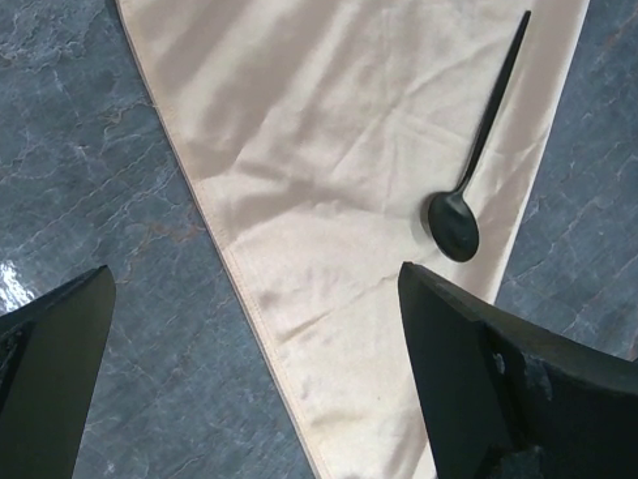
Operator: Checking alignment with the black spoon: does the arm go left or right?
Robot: right
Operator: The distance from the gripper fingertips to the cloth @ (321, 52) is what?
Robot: about 0.237 m
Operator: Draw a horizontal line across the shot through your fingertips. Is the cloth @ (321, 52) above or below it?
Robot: above
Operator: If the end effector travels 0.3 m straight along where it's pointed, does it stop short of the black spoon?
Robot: no
